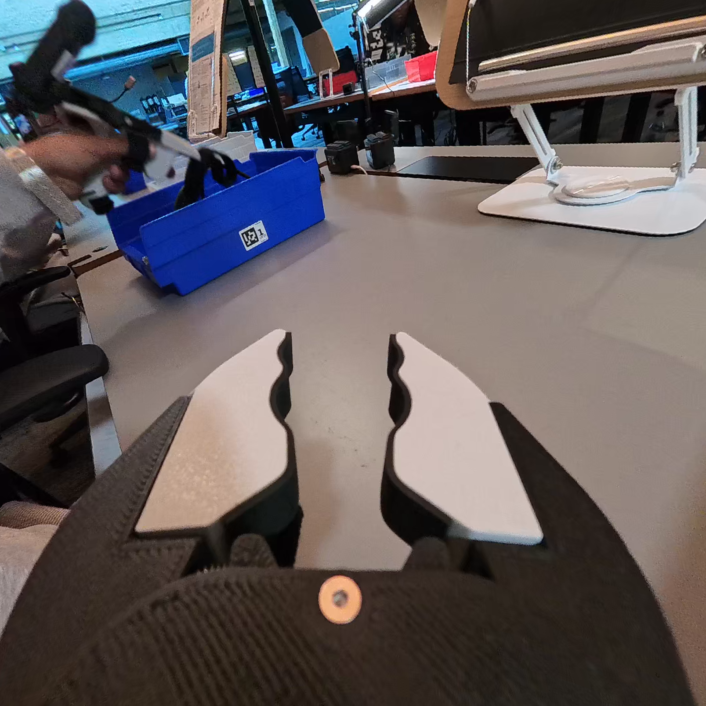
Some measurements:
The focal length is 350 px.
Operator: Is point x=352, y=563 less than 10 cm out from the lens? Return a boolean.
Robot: False
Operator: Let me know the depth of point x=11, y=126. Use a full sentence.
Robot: Seen from the camera, point x=11, y=126 lies at a depth of 431.2 cm.
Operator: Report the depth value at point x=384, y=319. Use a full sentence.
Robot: The estimated depth of point x=384, y=319 from the camera is 33.7 cm.
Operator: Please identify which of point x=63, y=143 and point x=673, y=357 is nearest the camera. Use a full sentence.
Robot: Out of point x=63, y=143 and point x=673, y=357, closest to the camera is point x=673, y=357.
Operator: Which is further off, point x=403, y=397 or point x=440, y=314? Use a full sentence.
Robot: Between point x=403, y=397 and point x=440, y=314, the object deeper in the scene is point x=440, y=314.
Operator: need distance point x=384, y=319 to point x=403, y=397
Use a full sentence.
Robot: The straight-line distance between point x=384, y=319 and point x=403, y=397 is 24.3 cm.
